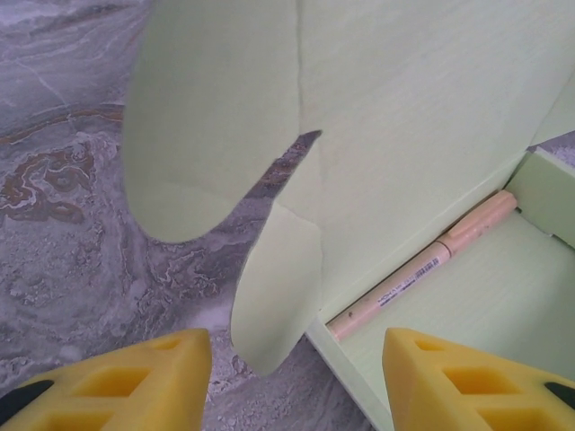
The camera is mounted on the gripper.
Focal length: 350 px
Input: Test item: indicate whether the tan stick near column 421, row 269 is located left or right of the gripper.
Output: right
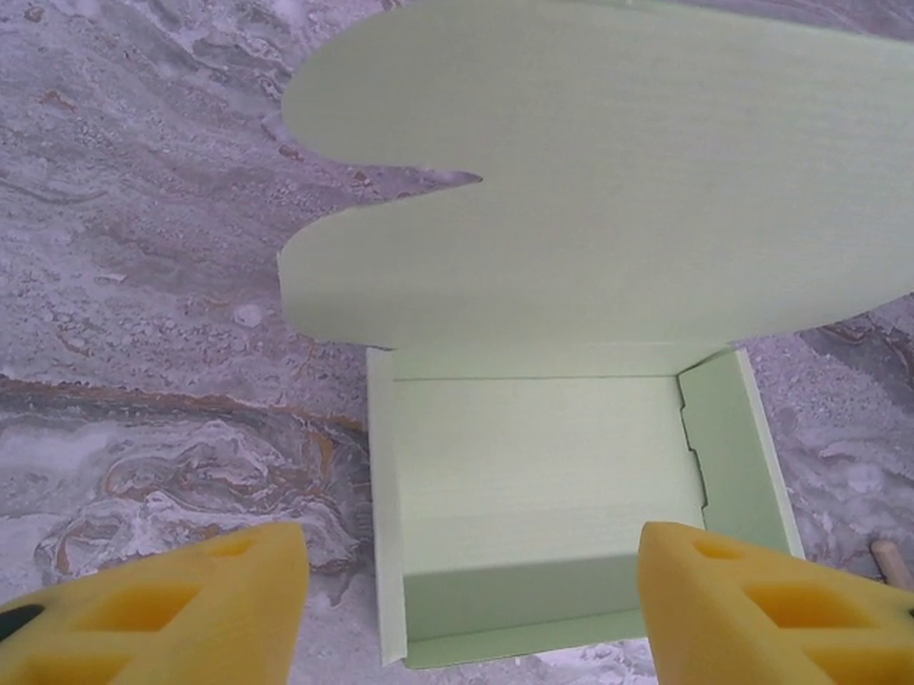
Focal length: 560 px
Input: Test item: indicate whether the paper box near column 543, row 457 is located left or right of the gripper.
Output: right
